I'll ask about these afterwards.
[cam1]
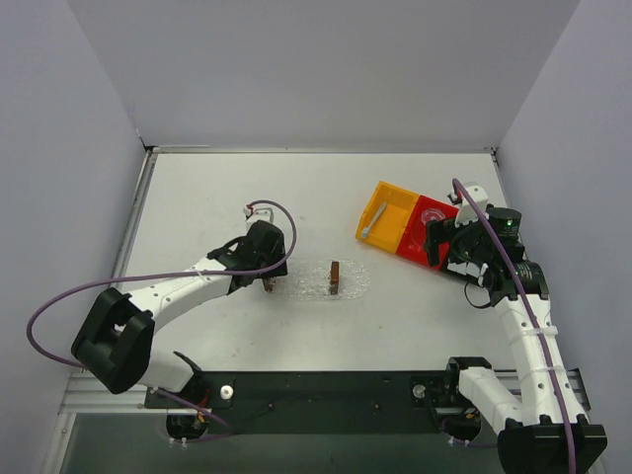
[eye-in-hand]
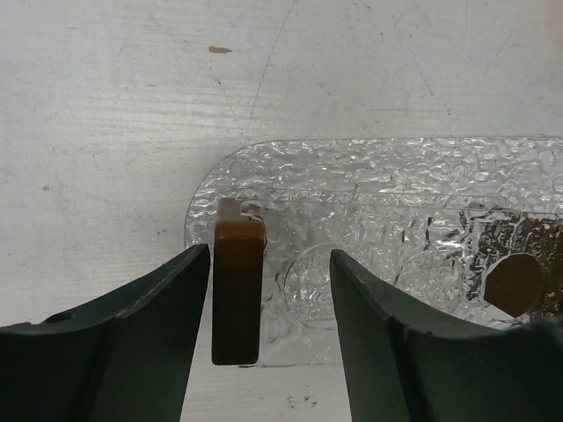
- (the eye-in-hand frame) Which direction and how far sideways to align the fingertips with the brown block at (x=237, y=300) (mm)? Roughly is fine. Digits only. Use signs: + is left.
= +10
